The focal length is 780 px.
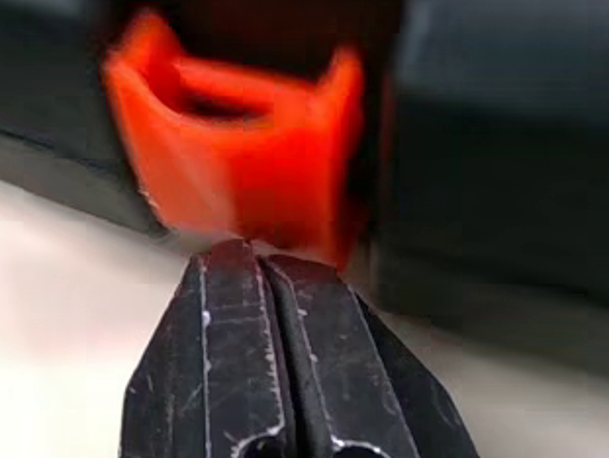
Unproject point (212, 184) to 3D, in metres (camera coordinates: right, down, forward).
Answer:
(-0.011, -0.005, 0.087)

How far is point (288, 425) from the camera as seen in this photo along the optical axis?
62 millimetres

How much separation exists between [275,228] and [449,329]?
0.118 feet

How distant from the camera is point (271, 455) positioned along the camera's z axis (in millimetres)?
61

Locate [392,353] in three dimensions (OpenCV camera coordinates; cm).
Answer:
(0.8, 1.2, 7.3)

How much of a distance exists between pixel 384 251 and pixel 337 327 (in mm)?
24

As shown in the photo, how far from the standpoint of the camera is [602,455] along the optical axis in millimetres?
108

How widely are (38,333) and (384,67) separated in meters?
0.081

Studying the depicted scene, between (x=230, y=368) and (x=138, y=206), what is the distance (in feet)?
0.179

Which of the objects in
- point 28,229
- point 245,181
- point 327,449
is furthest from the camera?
point 28,229

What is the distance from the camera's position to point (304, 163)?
81 mm

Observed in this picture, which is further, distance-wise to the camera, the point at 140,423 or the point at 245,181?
the point at 245,181

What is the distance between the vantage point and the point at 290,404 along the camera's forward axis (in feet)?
0.213

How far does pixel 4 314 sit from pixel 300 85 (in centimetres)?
7.9

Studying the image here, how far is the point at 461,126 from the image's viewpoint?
0.248 ft

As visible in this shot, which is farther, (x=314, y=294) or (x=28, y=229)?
(x=28, y=229)

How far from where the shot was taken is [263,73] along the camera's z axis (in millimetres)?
87

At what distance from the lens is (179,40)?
88 millimetres

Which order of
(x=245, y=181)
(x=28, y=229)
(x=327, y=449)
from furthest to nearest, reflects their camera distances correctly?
1. (x=28, y=229)
2. (x=245, y=181)
3. (x=327, y=449)

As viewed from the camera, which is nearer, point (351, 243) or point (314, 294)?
point (314, 294)

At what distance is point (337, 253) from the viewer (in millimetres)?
100

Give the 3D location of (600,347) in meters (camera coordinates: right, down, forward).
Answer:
(0.037, 0.015, 0.102)
